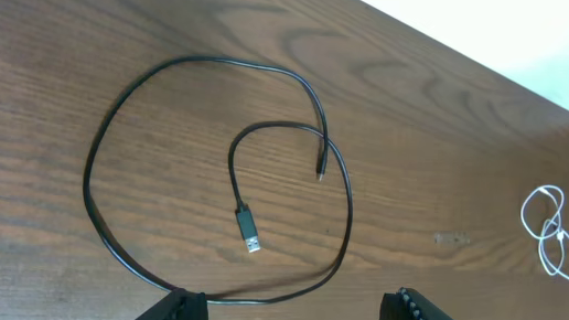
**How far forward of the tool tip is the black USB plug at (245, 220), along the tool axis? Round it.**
23 centimeters from the fingertips.

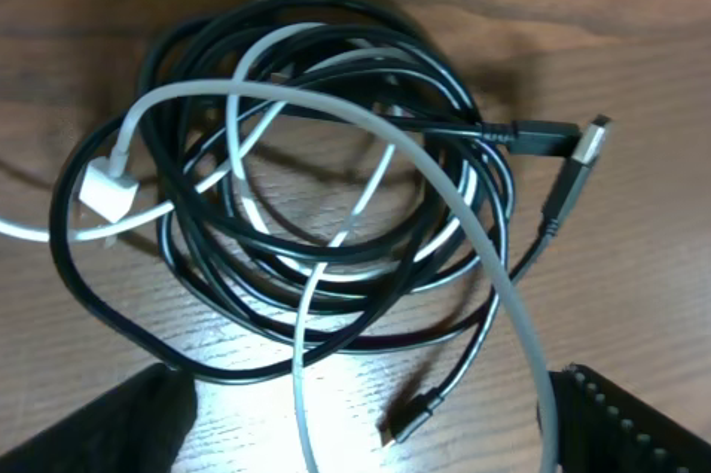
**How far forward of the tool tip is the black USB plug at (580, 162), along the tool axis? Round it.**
8 centimeters from the fingertips.

